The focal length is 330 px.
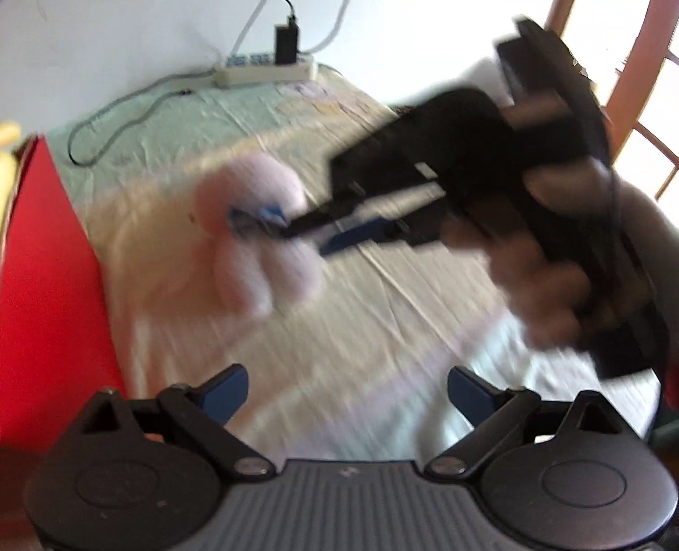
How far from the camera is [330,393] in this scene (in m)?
0.196

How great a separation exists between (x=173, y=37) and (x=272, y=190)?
0.491m

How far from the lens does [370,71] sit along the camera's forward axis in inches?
27.77

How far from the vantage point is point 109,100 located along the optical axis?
16.91 inches

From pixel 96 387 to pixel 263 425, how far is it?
9.9 centimetres

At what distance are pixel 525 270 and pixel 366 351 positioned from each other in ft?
0.388

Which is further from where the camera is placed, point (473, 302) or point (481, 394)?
point (473, 302)

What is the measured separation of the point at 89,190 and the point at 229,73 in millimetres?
293

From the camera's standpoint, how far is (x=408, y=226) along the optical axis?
8.57 inches

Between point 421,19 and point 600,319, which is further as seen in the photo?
point 421,19

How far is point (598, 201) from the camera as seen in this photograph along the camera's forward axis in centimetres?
10.4

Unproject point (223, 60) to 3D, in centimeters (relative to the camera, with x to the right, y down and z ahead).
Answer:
(-20.4, -37.6, 46.7)

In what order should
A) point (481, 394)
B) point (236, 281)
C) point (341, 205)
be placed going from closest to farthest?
1. point (481, 394)
2. point (341, 205)
3. point (236, 281)

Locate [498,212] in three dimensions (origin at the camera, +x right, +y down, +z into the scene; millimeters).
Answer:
(74, -30, 142)

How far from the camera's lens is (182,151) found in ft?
1.112

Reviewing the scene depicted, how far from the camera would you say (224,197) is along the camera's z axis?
8.34 inches

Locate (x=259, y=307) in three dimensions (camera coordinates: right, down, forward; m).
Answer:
(-0.053, 0.021, 0.216)

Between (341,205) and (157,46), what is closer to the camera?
(341,205)

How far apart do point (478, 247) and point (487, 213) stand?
0.019m

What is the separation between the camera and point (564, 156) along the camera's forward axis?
113 millimetres

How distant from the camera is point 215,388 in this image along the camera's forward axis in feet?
0.350

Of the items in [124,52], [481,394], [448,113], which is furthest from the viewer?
[124,52]

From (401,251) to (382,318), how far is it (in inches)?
2.74
